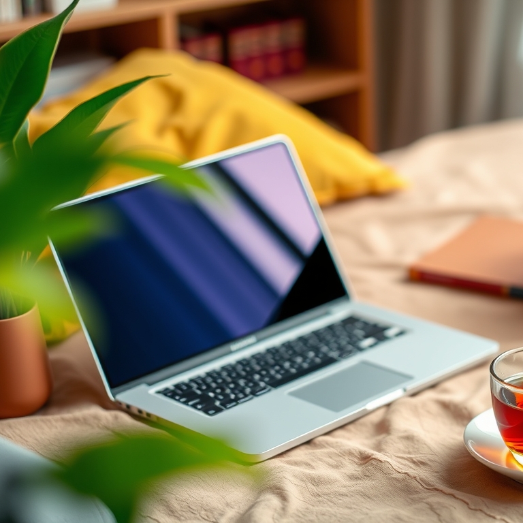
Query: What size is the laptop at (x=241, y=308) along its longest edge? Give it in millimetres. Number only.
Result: 337
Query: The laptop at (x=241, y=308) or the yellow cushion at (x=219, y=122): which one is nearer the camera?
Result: laptop
